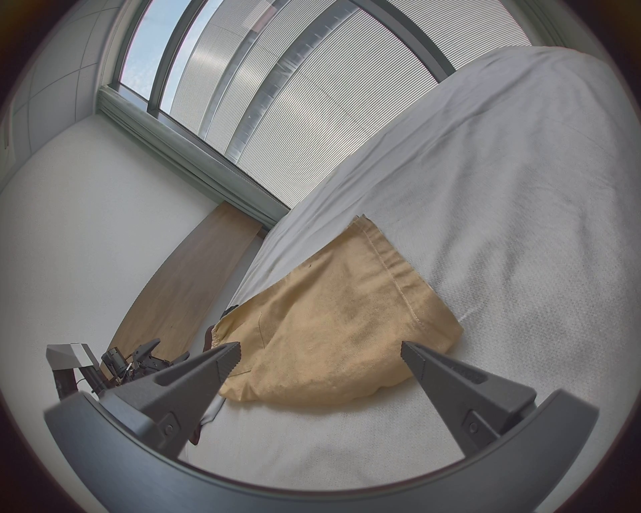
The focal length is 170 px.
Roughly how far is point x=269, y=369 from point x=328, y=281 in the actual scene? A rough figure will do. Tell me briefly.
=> The actual distance between point x=269, y=369 and point x=328, y=281 is close to 15 cm.
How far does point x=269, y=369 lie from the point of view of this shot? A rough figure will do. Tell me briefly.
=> Point x=269, y=369 appears at a camera distance of 21 cm.
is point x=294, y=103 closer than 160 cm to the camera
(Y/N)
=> Y
